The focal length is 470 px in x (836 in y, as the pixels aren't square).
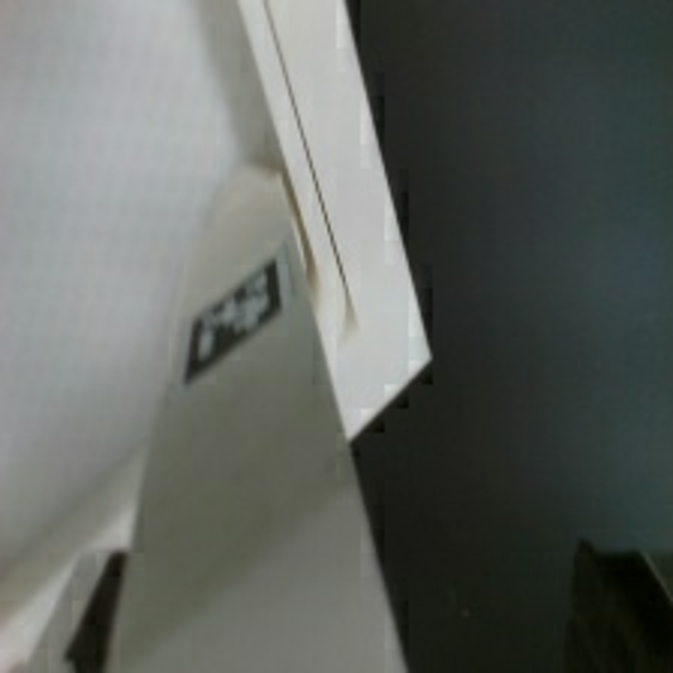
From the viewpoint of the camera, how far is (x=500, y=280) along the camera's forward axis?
0.201 meters

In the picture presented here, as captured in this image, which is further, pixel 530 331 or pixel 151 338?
pixel 530 331

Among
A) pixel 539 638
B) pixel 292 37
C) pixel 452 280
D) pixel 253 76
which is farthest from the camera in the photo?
pixel 539 638

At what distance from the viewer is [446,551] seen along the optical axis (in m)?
0.226

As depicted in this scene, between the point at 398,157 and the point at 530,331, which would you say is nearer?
the point at 398,157

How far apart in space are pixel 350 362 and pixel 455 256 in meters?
0.058

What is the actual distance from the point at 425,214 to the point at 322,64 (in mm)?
63

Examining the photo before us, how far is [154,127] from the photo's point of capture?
16.4 centimetres

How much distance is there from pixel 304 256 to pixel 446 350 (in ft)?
0.246

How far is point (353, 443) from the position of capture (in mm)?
205

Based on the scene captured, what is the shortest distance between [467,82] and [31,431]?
180 millimetres

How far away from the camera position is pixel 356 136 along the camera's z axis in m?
0.148

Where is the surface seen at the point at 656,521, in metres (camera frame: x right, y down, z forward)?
(0.163, 0.055, 0.246)

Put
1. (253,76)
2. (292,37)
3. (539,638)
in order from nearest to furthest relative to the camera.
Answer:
(292,37) → (253,76) → (539,638)

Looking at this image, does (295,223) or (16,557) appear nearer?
(295,223)

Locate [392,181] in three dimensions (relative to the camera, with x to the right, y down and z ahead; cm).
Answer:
(2.0, -3.3, 18.4)

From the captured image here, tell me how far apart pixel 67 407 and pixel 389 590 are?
0.472ft

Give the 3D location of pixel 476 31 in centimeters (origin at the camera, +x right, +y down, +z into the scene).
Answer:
(5.0, -6.3, 17.7)

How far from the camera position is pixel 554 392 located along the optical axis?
8.56 inches

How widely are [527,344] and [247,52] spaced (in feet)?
0.444

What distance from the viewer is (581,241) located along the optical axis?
0.667 ft

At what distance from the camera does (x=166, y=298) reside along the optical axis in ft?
0.578

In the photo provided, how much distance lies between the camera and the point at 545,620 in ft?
0.810
